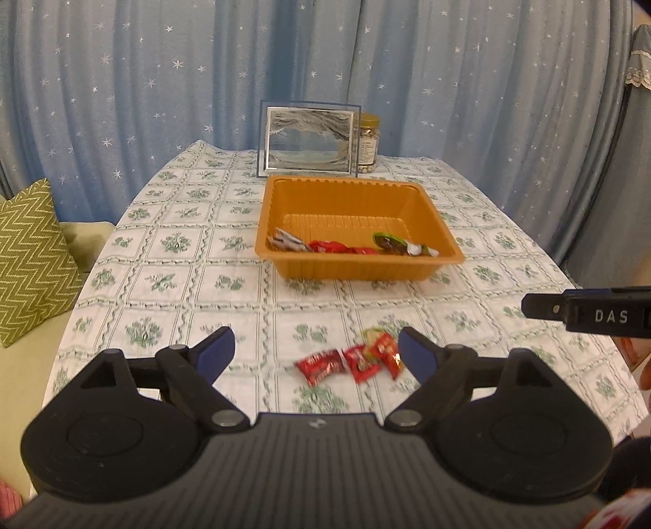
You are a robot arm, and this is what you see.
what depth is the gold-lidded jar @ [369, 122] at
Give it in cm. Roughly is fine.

It's 65 centimeters away.

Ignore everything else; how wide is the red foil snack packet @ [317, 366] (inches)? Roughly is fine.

1 inch

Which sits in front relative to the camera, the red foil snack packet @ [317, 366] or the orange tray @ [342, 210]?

Should be the red foil snack packet.

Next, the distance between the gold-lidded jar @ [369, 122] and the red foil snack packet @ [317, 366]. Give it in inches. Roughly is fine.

Looks like 23 inches.

